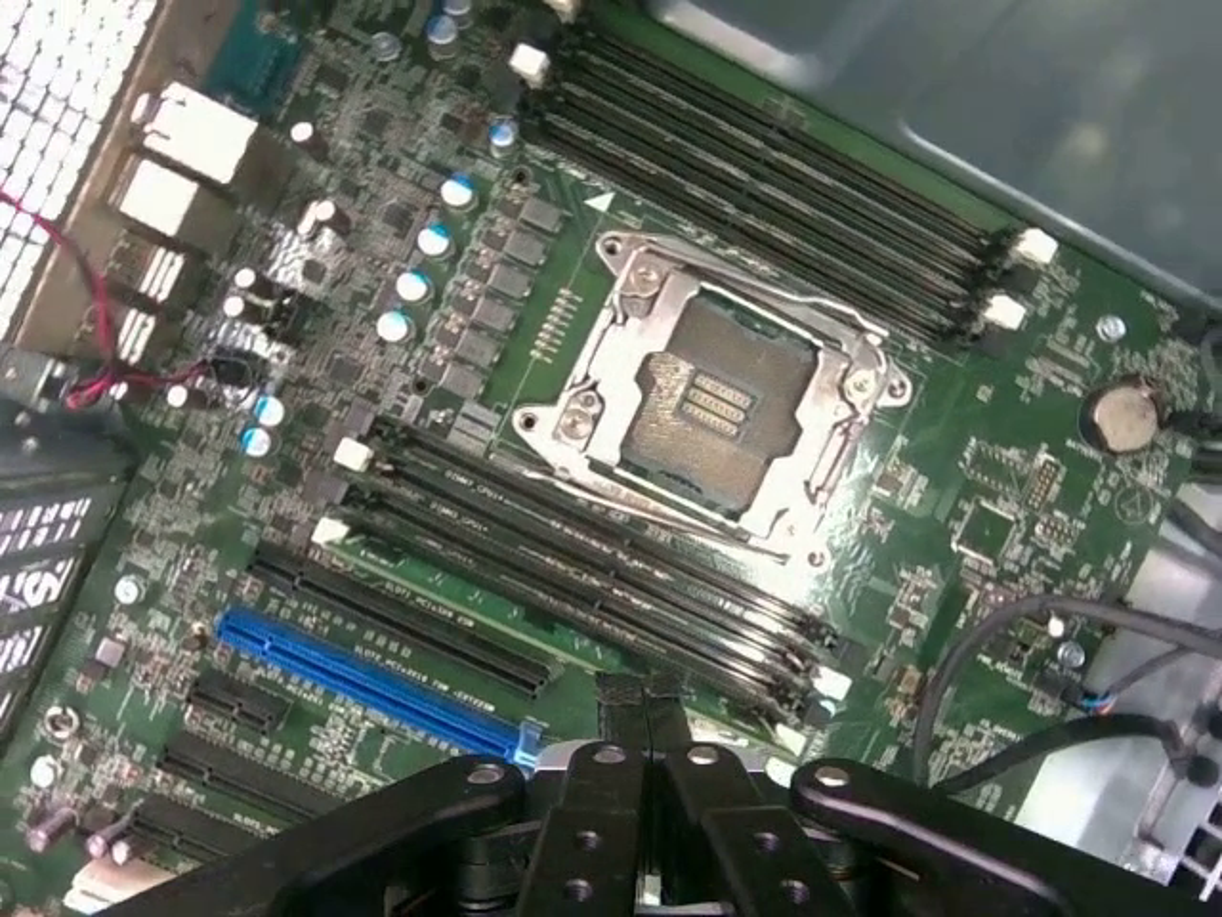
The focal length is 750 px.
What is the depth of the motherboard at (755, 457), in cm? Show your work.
Actual size ≈ 31.6 cm
Edges: (142, 457), (1190, 457)
Size in the image = 1190 − 142 = 1048 px
Depth = focal length × actual size / size in the image = 750 × 31.6 / 1048 = 22.6 cm
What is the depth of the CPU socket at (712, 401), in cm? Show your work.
Actual size ≈ 7.6 cm
Edges: (665, 524), (759, 281)
Size in the image = √((759 − 665)² + (524 − 281)²) = 261 px
Depth = focal length × actual size / size in the image = 750 × 7.6 / 261 = 21.8 cm
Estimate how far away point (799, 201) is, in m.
0.220
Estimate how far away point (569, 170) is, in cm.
21.6
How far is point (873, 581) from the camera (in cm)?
22.7
